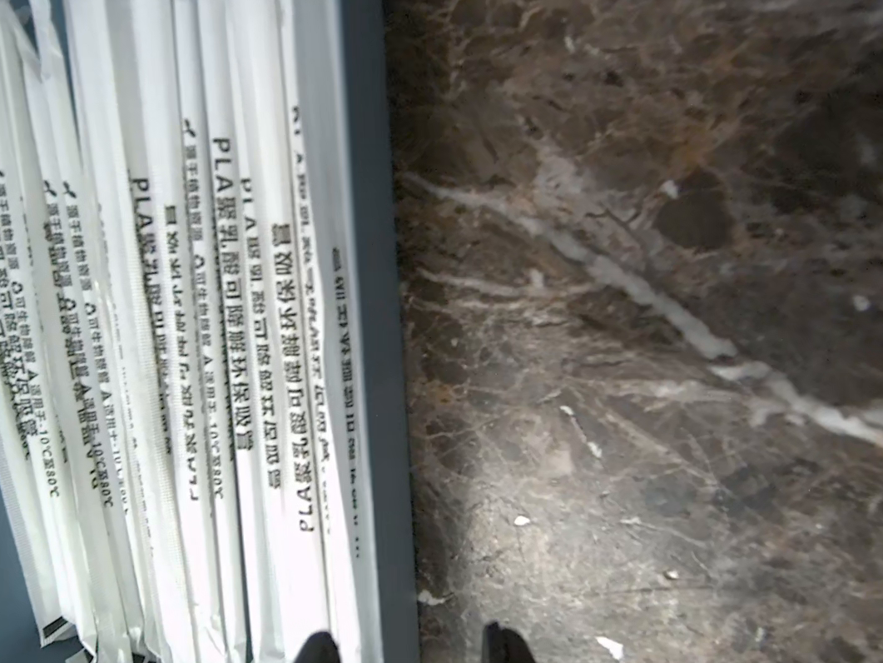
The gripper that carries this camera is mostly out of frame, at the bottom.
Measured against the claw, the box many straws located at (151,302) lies left.
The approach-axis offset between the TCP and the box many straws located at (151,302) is 10.8cm.
